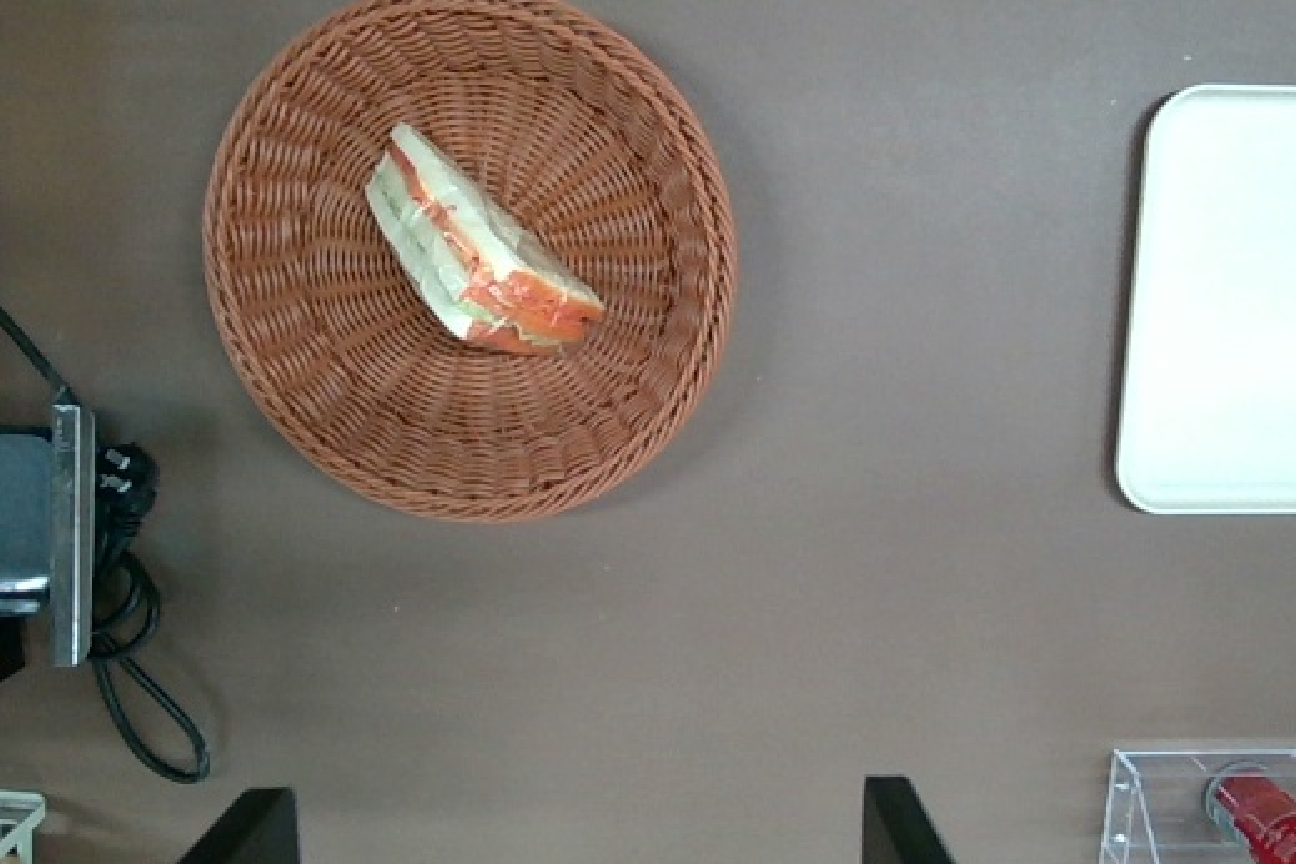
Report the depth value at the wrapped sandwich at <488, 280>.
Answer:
Roughly 18.4 inches.
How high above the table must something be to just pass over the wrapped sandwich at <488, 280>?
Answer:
Roughly 5.0 inches.
